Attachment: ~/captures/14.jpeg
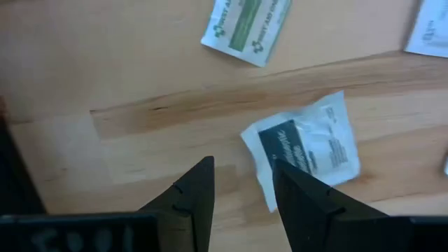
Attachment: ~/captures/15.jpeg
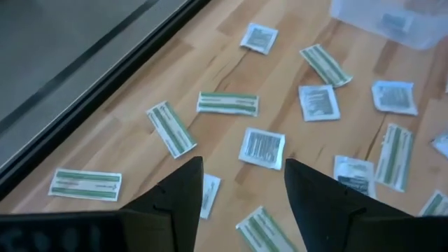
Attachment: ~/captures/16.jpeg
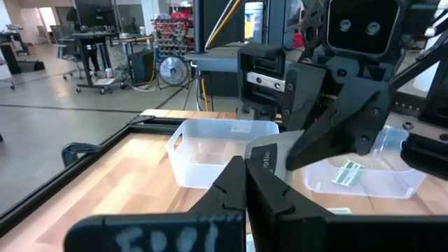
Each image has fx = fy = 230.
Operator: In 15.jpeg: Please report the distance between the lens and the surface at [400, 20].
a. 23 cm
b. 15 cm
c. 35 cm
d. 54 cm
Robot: c.
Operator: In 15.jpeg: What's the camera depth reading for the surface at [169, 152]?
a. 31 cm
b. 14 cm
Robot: a.
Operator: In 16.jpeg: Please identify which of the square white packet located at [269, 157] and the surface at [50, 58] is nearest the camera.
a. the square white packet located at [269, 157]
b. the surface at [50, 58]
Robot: a.
